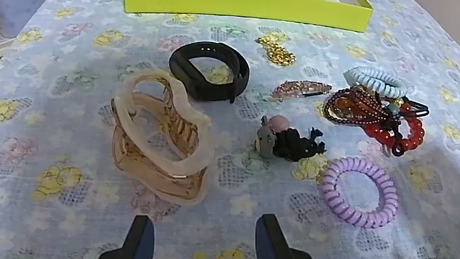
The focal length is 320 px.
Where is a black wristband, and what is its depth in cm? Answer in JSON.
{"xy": [203, 90], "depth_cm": 22.4}
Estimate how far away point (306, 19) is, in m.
0.324
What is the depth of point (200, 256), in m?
0.156
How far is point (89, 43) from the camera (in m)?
0.274
